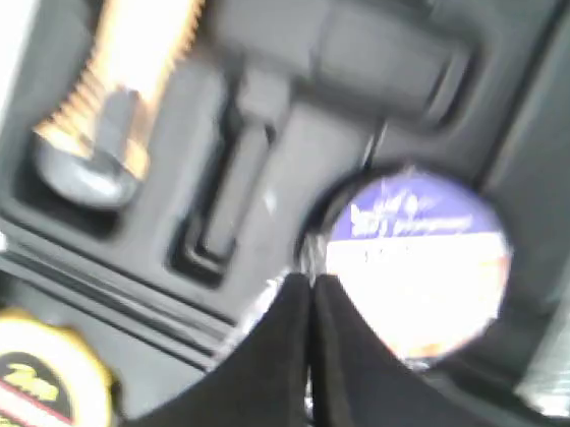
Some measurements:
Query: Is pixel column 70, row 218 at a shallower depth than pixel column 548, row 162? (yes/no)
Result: no
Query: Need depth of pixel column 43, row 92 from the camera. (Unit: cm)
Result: 17.5
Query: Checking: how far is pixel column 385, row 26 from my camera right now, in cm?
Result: 16.0
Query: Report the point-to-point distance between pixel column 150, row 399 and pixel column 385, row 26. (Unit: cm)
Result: 14.6
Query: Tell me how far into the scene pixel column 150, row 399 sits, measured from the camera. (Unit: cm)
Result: 17.5
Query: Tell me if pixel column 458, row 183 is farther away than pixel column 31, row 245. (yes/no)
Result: no
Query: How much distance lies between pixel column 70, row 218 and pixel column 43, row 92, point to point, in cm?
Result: 4.5
